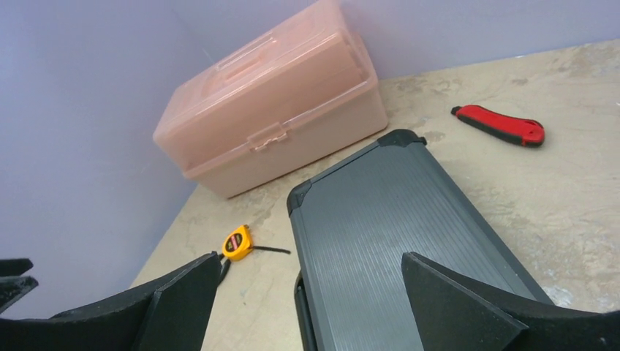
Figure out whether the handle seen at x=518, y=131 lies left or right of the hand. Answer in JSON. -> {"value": "right"}
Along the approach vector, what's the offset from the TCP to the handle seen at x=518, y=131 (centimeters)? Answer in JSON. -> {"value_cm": 28.3}
